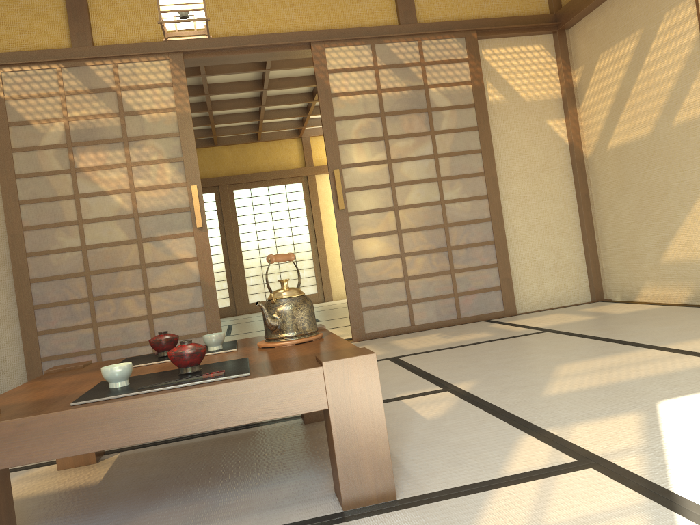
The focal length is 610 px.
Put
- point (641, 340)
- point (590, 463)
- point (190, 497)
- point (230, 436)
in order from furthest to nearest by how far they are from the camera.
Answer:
1. point (641, 340)
2. point (230, 436)
3. point (190, 497)
4. point (590, 463)

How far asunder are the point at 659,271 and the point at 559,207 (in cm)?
97

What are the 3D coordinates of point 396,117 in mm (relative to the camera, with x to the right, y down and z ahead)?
(358, -1111, 4636)

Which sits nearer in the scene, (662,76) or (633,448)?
(633,448)

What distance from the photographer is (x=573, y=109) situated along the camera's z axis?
4.93 metres

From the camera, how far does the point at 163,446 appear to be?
2241 mm

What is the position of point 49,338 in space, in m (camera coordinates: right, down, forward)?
(-2.06, 0.52, 4.15)

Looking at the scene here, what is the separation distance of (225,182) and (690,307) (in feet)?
25.9

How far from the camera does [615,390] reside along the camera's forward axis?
6.95ft

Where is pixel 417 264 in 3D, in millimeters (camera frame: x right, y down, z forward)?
(514, 18, 4628)

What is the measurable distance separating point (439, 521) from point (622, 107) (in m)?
4.00

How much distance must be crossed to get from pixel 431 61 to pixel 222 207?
246 inches

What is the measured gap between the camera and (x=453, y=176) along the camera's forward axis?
4.70 m

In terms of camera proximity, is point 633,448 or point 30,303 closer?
point 633,448

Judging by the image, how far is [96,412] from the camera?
1.32 m

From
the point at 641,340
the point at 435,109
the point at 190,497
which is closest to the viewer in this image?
the point at 190,497

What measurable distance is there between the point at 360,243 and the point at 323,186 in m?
6.19

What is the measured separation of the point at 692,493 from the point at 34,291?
13.4 ft

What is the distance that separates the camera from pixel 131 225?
4.27 metres

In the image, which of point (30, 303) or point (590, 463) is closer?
point (590, 463)

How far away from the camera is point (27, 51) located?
4213 millimetres

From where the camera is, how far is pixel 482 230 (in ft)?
15.5

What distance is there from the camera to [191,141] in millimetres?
4350
